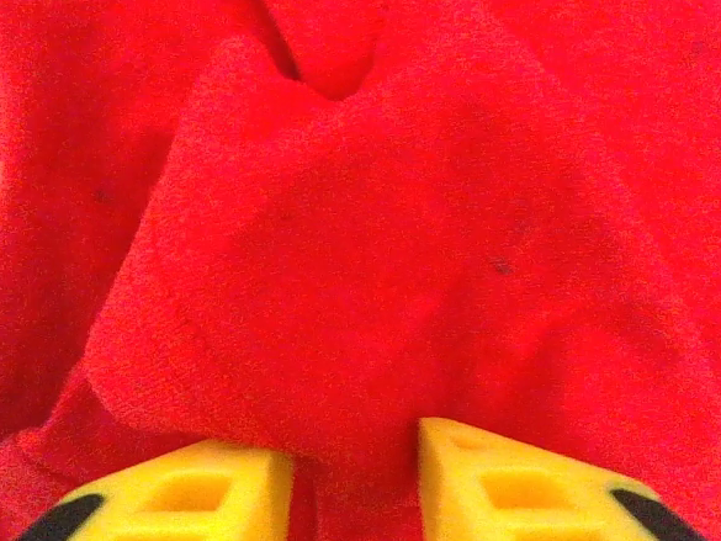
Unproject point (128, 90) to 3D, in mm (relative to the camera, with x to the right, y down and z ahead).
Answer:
(-44, -34, 90)

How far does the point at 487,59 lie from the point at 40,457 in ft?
0.338

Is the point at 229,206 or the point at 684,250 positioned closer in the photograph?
the point at 229,206

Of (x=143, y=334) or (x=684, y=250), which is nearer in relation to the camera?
(x=143, y=334)

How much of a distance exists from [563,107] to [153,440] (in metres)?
0.094

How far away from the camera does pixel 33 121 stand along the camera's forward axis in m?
0.084

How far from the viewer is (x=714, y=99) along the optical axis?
0.342 feet

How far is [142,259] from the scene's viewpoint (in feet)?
0.230

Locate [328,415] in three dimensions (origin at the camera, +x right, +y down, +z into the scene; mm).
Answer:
(-5, 23, 77)

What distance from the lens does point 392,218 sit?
0.265 ft

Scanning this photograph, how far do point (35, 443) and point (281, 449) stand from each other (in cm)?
4.5

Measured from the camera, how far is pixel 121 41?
0.089 metres

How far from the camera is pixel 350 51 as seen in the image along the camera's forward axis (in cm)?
9.1

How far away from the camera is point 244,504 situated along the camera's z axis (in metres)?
0.062

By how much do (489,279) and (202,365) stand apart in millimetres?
53

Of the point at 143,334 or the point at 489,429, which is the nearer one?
the point at 143,334

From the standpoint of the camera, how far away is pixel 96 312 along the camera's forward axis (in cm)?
9.2

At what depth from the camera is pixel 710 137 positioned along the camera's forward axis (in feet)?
0.345

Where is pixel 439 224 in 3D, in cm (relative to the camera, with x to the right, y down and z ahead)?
(1.4, -0.8, 8.6)

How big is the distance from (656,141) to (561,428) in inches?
2.54

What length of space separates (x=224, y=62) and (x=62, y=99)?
32mm
